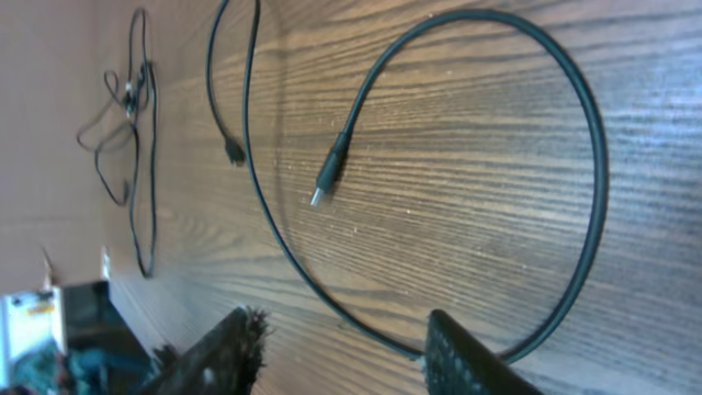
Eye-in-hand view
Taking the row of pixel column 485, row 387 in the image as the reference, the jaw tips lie above it.
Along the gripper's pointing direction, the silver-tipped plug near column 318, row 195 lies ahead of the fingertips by 13.5cm.
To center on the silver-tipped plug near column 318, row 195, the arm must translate left.
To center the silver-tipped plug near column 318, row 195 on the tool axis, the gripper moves 2.0cm left and 2.3cm down.
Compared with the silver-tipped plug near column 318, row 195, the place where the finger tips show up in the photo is lower.
